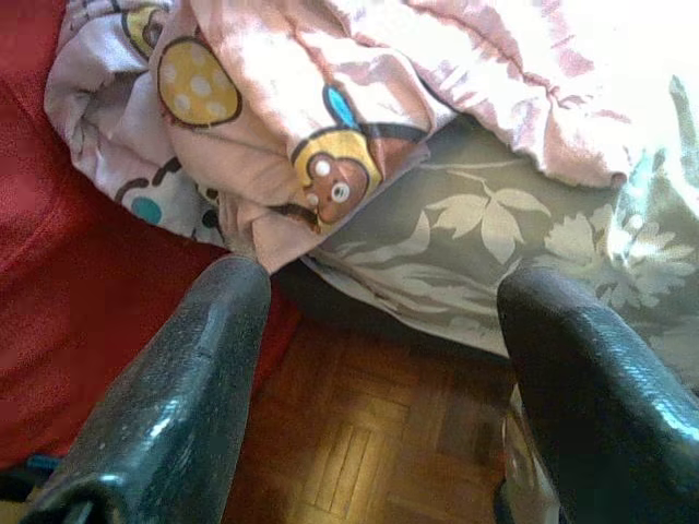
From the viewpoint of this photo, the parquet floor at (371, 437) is 668 millimetres away.
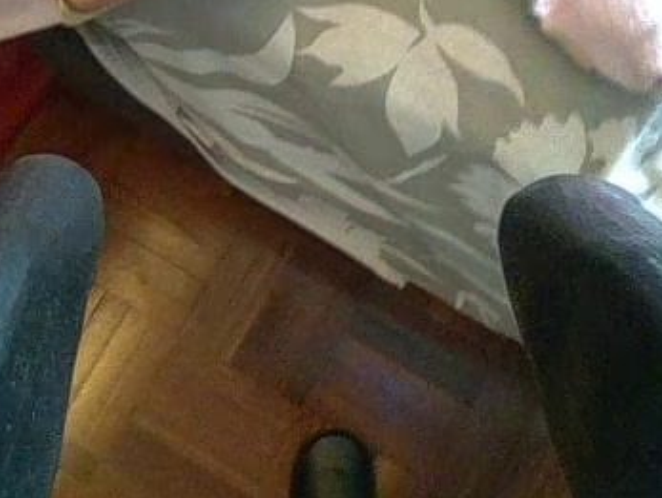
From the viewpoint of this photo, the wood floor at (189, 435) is 659 millimetres away.
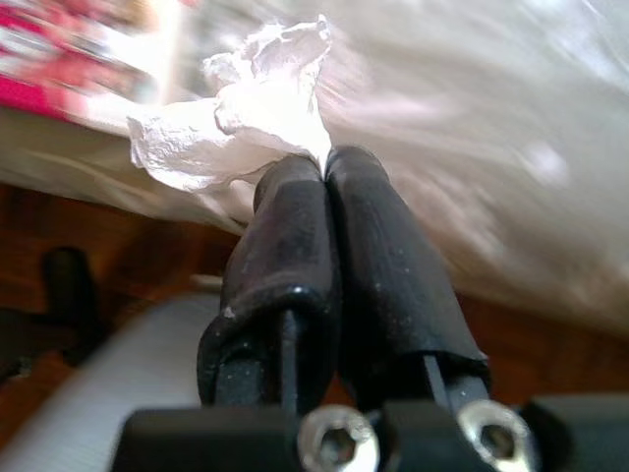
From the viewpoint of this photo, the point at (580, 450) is 54 millimetres away.
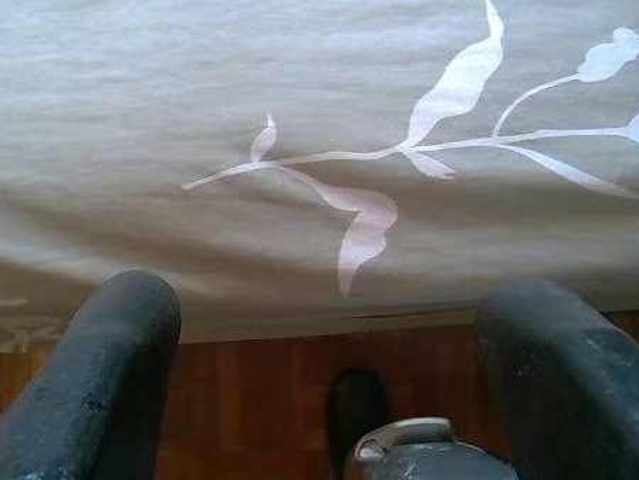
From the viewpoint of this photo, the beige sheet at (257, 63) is 238 millimetres away.
